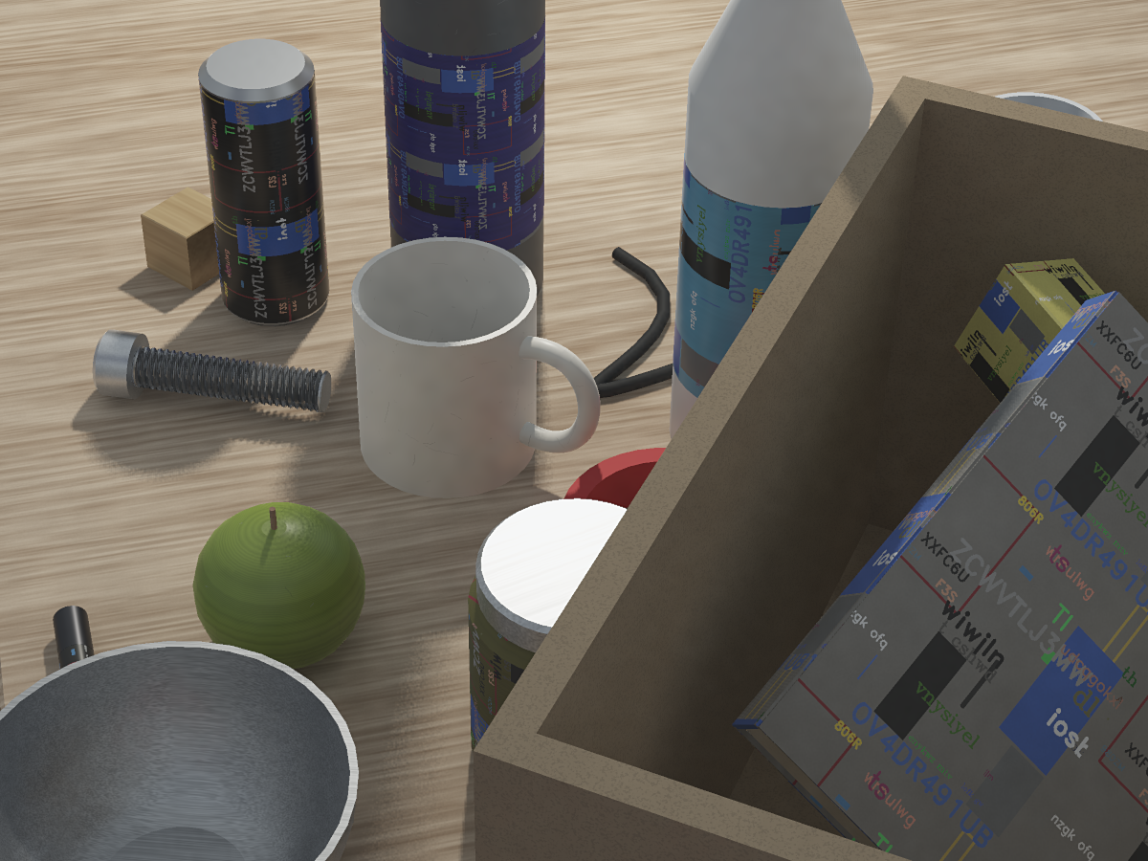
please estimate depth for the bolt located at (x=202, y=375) 103.1 cm
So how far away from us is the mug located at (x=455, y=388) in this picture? 96.0 cm
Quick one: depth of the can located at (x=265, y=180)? 103.6 cm
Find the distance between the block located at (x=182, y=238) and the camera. 109.8 cm
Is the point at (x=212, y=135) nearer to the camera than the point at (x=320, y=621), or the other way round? The point at (x=320, y=621)
